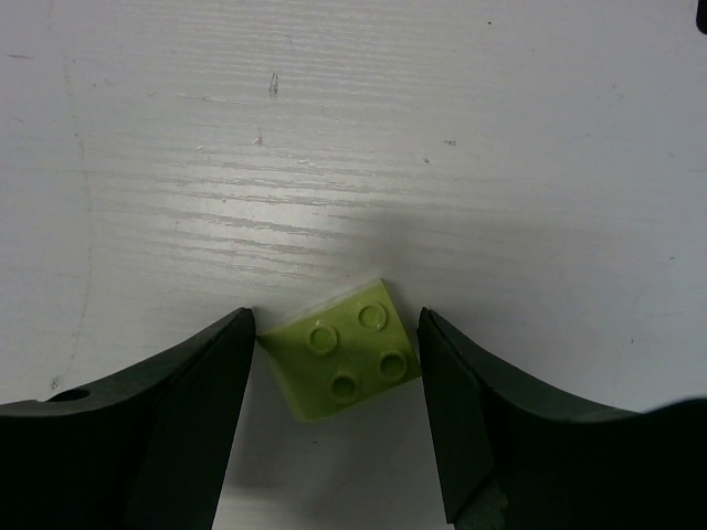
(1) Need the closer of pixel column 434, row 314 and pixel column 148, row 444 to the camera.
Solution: pixel column 148, row 444
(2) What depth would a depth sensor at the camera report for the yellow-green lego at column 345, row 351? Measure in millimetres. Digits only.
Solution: 133
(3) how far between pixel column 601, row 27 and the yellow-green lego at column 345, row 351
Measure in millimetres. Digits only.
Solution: 137
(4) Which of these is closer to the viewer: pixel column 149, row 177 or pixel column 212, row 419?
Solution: pixel column 212, row 419
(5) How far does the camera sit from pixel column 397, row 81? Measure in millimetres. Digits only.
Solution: 145
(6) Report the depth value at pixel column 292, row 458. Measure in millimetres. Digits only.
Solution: 153
